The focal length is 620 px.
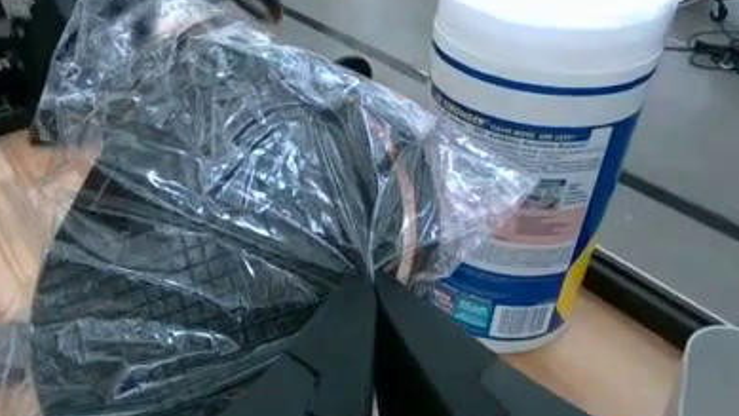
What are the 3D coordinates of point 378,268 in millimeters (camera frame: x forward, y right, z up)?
(114, 1, -11)

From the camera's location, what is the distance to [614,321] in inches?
16.36

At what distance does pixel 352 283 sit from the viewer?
0.334ft

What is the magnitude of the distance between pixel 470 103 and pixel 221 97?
0.187 m

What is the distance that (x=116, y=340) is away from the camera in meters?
0.122

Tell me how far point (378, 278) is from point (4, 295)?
39.6 cm

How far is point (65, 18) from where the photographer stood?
16.2cm

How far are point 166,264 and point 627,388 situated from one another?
331 millimetres

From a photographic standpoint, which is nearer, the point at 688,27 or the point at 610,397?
the point at 610,397

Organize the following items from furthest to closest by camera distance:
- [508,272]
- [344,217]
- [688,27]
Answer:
[688,27] > [508,272] > [344,217]

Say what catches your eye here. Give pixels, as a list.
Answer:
- crinkled clear bag [219,213]

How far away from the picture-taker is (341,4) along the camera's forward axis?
3.315 meters

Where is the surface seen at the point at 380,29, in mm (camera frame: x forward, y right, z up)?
(3069, 50, 886)

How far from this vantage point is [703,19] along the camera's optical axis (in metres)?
3.118

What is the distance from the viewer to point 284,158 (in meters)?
0.123

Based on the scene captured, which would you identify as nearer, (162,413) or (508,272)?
(162,413)

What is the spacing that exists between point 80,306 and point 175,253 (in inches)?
0.95

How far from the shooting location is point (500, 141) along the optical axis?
29.8cm
